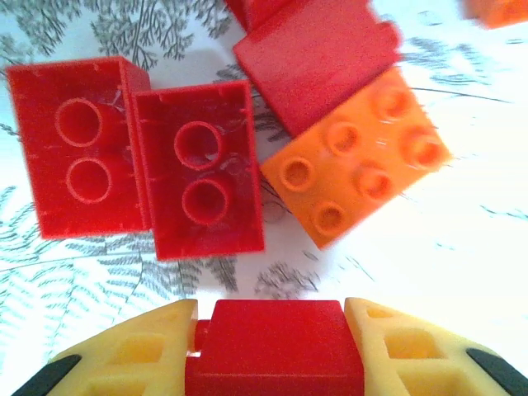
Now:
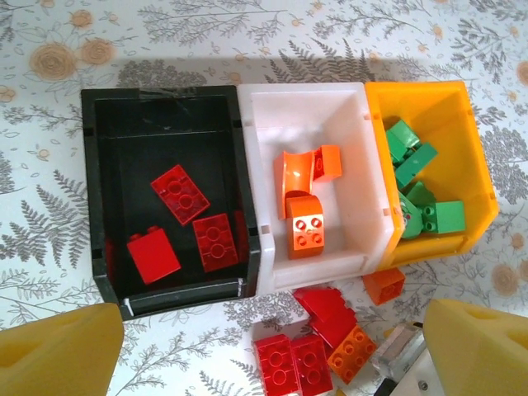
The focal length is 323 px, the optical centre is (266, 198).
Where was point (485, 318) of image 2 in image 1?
on the gripper
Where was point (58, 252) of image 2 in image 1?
out of view
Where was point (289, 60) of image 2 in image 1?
out of view
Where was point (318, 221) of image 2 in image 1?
out of view
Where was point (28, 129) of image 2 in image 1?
out of view
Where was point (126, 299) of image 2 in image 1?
out of view
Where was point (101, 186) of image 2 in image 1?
out of view
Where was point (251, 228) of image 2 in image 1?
out of view
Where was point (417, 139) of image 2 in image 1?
out of view
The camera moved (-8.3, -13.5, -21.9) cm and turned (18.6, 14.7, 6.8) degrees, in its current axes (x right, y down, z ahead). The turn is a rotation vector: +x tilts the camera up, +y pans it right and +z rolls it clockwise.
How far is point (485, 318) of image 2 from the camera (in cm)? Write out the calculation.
Match in image 1: it moves with the camera, so can't triangulate
Depth ≈ 7.7 cm
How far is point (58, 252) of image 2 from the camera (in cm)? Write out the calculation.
Match in image 1: out of view, so can't triangulate
Depth ≈ 28.6 cm
